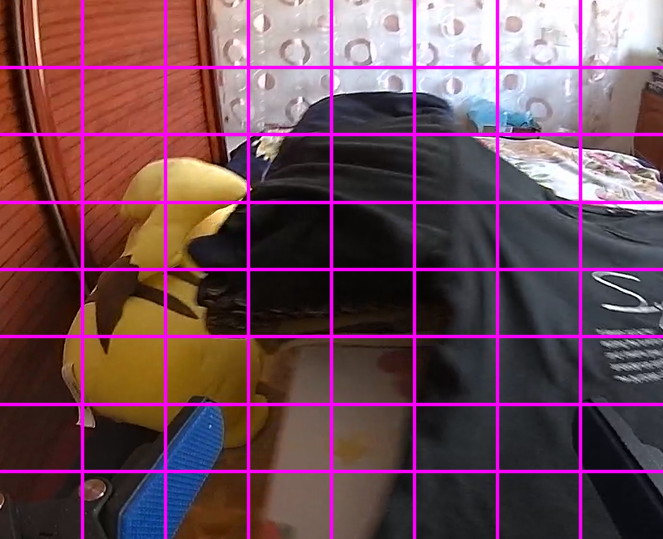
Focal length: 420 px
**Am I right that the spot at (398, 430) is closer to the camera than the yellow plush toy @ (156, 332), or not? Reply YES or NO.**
YES

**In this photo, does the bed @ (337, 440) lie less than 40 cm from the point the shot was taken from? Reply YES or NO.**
YES

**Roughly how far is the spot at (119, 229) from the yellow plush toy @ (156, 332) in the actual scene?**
48.1 cm

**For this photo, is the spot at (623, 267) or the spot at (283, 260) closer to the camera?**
The spot at (283, 260)

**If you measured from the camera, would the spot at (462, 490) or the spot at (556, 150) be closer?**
The spot at (462, 490)

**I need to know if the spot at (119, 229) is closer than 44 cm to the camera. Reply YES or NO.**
NO

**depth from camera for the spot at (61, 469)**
45.1 cm

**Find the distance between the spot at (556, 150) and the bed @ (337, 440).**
146.3 cm

